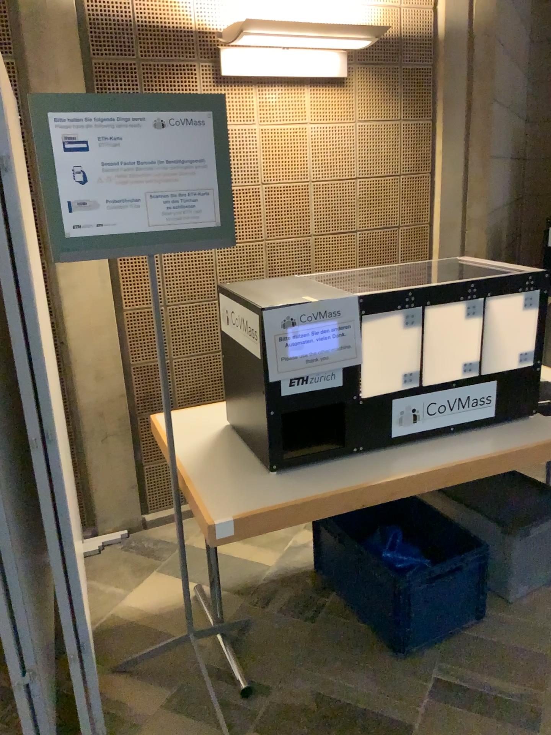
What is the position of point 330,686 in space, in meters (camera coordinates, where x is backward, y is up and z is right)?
(-1.99, -1.06, 0.18)

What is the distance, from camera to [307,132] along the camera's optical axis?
284 cm

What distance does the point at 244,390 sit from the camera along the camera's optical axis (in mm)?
2068

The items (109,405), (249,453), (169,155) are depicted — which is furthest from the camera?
(109,405)

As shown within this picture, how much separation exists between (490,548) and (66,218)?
1.89 m

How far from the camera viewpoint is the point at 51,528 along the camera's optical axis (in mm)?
1488

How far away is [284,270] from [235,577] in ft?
4.66

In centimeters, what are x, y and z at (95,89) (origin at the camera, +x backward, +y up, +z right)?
(-242, 107, -71)

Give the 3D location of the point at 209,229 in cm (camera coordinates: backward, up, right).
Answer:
(-170, 36, -18)

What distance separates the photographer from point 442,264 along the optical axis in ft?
9.96

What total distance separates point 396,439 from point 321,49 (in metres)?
1.64

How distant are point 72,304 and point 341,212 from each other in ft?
4.44

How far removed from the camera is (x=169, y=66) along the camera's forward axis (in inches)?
100

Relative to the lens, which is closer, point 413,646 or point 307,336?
point 307,336

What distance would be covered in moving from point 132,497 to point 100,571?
1.24 feet

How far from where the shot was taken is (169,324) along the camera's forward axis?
2.78 meters

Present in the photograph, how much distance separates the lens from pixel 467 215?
330cm

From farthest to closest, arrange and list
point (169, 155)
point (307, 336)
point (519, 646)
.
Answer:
point (519, 646)
point (307, 336)
point (169, 155)

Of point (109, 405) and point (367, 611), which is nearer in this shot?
point (367, 611)

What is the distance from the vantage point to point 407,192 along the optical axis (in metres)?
3.13

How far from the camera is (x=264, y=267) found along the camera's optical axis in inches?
116

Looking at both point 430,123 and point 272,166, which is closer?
point 272,166

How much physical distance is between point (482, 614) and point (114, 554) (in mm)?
1575
